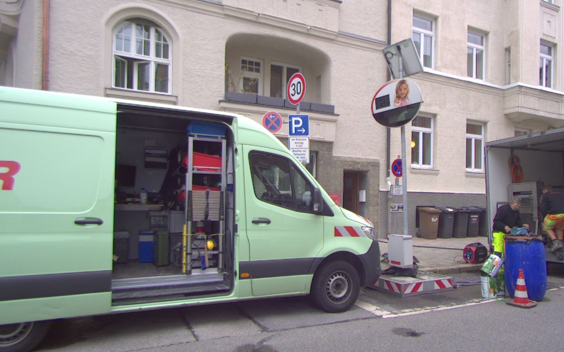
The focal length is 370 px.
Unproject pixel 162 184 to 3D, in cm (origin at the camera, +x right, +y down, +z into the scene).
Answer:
(-185, 13, 581)

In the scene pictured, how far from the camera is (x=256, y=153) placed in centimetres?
477

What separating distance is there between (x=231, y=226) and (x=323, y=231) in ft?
4.05

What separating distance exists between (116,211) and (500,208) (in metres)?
7.16

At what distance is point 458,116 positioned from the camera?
46.3 feet

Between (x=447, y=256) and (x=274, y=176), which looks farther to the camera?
(x=447, y=256)

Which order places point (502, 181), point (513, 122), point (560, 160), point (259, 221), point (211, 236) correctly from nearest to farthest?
point (259, 221), point (211, 236), point (502, 181), point (560, 160), point (513, 122)

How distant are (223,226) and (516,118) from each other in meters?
14.8

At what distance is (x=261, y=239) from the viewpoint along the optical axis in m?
4.53

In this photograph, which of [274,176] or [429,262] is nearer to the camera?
[274,176]

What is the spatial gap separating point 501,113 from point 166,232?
14908mm

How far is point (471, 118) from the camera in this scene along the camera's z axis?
14478 millimetres

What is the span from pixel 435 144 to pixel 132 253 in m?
11.5

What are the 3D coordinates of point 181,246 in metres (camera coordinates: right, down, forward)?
(-1.24, 0.85, 4.62)

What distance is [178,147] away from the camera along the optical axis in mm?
5758

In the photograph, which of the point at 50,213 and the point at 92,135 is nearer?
the point at 50,213

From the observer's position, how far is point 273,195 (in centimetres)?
469

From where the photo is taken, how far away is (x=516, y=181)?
8.72m

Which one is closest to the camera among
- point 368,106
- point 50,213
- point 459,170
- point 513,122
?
point 50,213

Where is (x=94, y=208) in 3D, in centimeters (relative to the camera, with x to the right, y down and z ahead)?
(-189, 32, 381)

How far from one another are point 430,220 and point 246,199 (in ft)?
32.2

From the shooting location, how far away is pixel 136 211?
18.9 ft

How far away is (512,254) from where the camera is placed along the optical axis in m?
5.43
